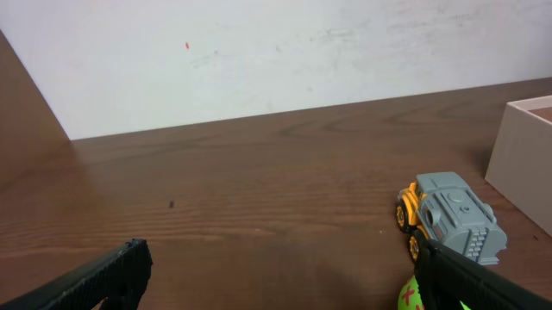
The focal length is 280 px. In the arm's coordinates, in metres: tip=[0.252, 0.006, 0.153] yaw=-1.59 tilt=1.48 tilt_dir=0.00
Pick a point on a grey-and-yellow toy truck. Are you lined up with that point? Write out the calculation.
Grey-and-yellow toy truck: pixel (442, 209)
Going straight down, the gripper lands: below the image
Offset right in the image: about 0.123 m
Offset up in the image: about 0.110 m
Image right, in the arm's axes = (cos(yaw), sin(yaw)) = (cos(-1.59), sin(-1.59)) = (-0.019, -1.000)
Image up, in the arm's axes = (-sin(yaw), cos(yaw)) = (1.000, -0.019)
Move = offset right * image right + offset up * image up = 0.123 * (-0.019, -1.000) + 0.110 * (1.000, -0.019) = (0.108, -0.125) m
Target = tip + move = (0.252, 0.006) + (0.108, -0.125) = (0.360, -0.119) m
Length of the move = sqrt(0.108^2 + (-0.125)^2) = 0.165 m
Lined up (within 0.02 m)? 0.165 >= 0.02, so no
